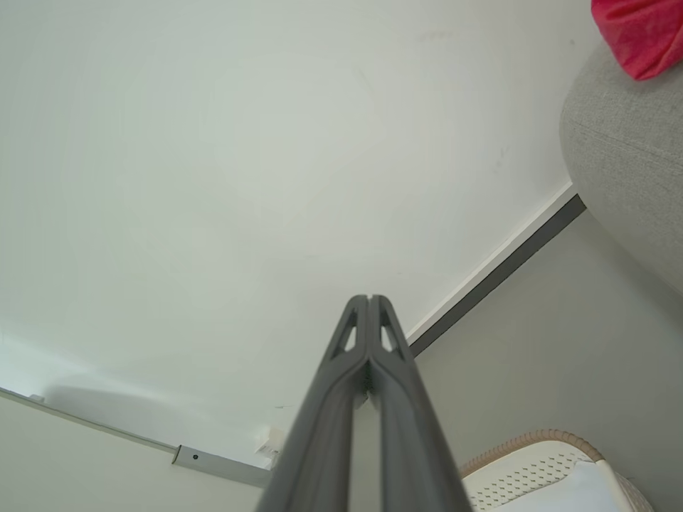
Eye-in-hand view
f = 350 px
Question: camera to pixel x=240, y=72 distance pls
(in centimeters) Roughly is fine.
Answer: 56 centimeters

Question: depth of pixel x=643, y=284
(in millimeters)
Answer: 480 millimeters

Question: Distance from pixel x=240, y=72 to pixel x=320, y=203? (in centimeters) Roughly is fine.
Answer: 24 centimeters

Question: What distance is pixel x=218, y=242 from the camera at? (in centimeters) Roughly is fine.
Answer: 71 centimeters

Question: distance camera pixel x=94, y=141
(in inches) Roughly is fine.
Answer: 24 inches

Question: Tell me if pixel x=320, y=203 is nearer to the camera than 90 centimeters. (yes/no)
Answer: yes

